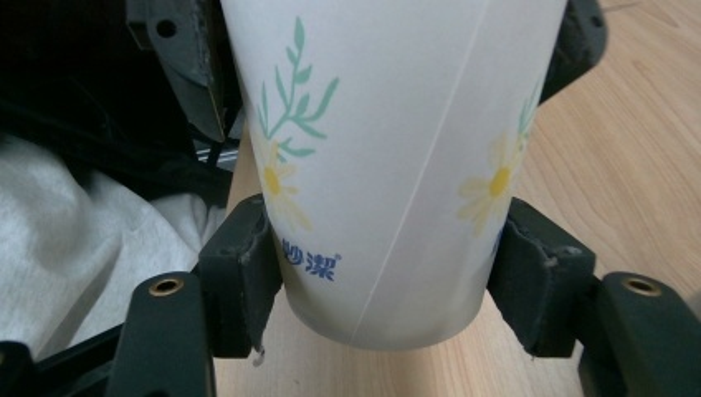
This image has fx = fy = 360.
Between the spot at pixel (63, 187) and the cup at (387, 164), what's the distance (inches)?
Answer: around 10.5 inches
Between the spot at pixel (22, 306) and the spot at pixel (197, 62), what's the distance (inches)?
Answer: around 7.2 inches
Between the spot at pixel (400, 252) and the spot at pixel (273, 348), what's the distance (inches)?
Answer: around 6.7 inches
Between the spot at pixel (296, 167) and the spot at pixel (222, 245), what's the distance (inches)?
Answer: around 0.9 inches
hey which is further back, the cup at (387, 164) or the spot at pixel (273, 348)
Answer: the spot at pixel (273, 348)
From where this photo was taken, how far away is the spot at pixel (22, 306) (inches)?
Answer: around 7.3 inches
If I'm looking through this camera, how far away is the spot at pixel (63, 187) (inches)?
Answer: around 9.4 inches
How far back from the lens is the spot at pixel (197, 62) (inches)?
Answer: around 3.7 inches
